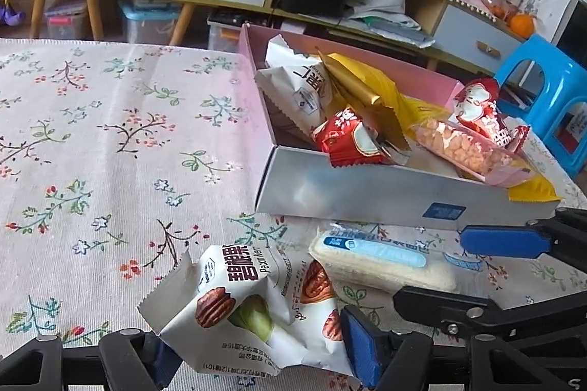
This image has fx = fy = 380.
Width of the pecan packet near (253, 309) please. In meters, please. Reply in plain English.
The pecan packet near (253, 309) is approximately 0.045 meters in width.

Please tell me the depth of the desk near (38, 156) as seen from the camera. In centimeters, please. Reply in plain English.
The depth of the desk near (38, 156) is 21.2 centimeters.

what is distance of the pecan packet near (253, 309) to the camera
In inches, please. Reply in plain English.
The camera sees the pecan packet near (253, 309) at a depth of 4.8 inches.

